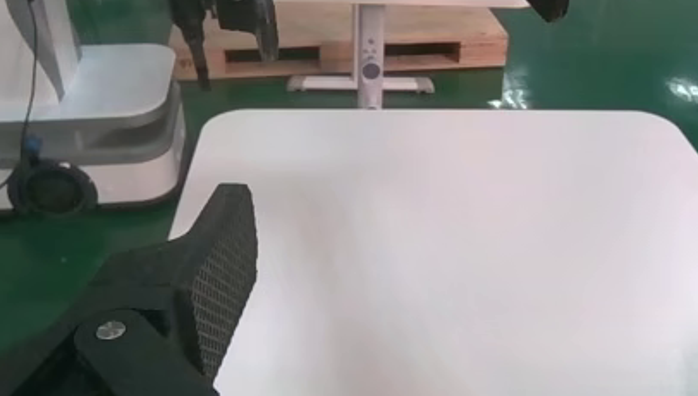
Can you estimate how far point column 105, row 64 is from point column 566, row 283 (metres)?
Roughly 1.789 m in a straight line.
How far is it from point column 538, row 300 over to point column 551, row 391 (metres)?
They're about 0.099 m apart.
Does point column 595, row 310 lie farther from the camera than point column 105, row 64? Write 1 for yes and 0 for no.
0
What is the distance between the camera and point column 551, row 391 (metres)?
Point column 551, row 391 sits about 0.572 m away.
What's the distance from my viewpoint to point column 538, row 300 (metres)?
About 0.650 m from the camera.
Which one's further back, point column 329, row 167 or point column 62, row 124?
Point column 62, row 124, by depth.
